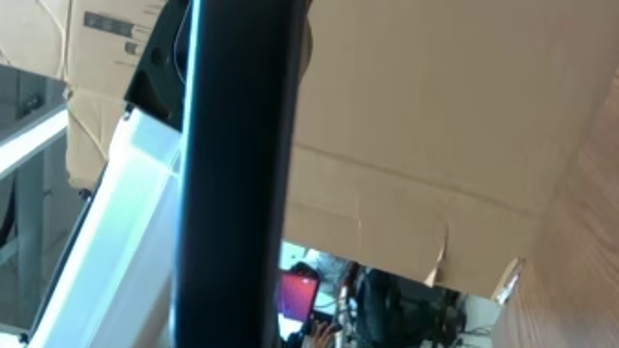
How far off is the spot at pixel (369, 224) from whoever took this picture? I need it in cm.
100.7
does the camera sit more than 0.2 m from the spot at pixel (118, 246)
yep
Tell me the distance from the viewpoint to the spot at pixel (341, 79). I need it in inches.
36.7
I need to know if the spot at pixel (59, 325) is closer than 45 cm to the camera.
yep
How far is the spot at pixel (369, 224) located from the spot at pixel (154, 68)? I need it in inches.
30.5
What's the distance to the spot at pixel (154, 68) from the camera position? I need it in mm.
262
